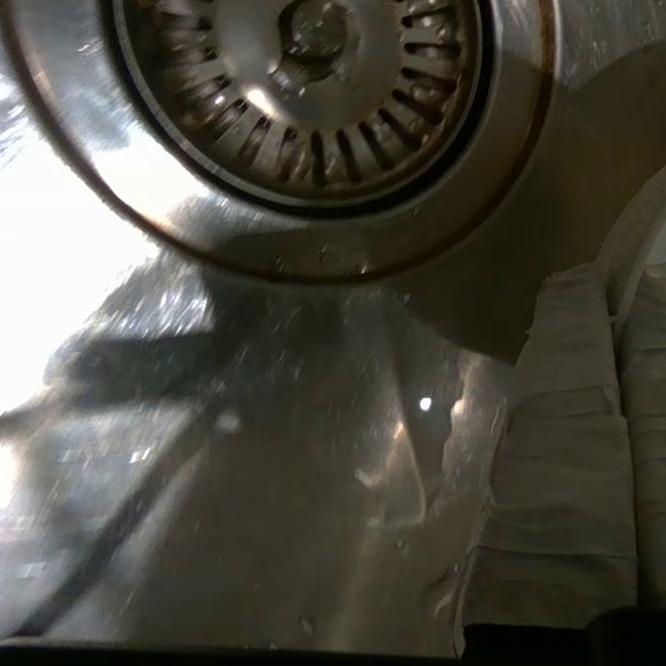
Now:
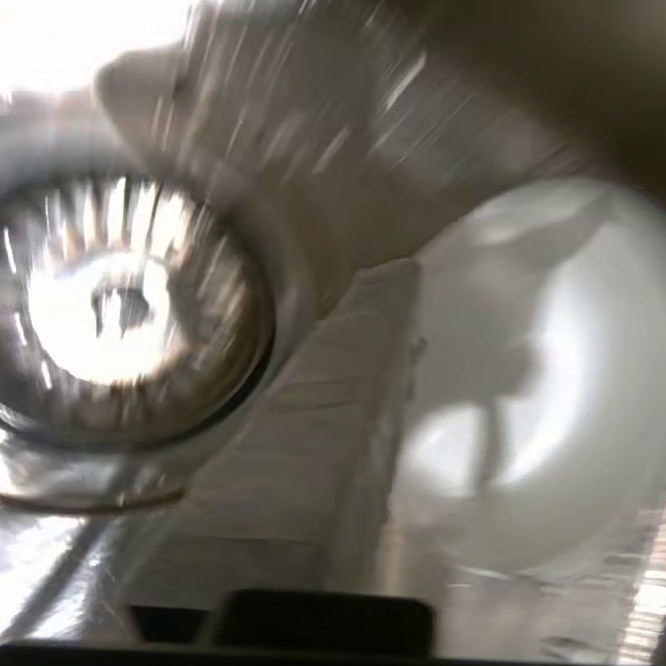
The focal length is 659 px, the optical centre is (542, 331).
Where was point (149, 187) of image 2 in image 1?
out of view
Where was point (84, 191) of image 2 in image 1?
out of view
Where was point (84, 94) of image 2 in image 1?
out of view
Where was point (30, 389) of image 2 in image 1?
[184, 88]
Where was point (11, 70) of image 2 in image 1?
out of view
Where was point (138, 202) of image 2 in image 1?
out of view
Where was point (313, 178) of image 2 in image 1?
out of view
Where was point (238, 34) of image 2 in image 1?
out of view
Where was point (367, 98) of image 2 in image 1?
out of view
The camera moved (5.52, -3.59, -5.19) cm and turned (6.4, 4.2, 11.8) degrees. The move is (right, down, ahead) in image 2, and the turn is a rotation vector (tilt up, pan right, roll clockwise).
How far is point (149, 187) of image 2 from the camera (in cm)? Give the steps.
Match in image 1: out of view, so can't triangulate
Depth ≈ 20.2 cm
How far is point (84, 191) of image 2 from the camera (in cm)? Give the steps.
Match in image 1: out of view, so can't triangulate
Depth ≈ 19.3 cm
